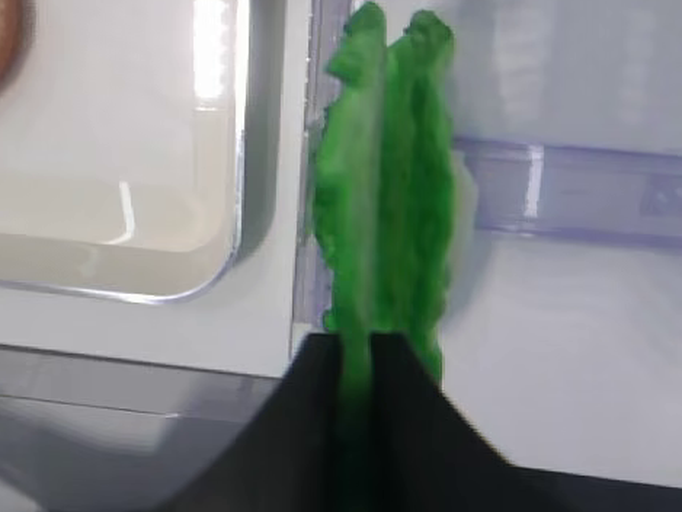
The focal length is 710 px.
(1) So how far away from us is the surface at column 423, row 408 in this picture (cm)? Digits only.
Solution: 9.2
(2) What depth does the camera see the surface at column 178, row 223 at (cm)? Digits only.
Solution: 26.6
(3) So how far is the surface at column 358, row 362 from the surface at column 423, row 408 (cm)? Digits only.
Solution: 1.9
(4) Can you estimate how far the surface at column 178, row 223 is from the surface at column 201, row 40 (cm)? Digits only.
Solution: 6.7
(5) depth from camera for the surface at column 659, row 179
Answer in cm. Digits only.
Solution: 24.5
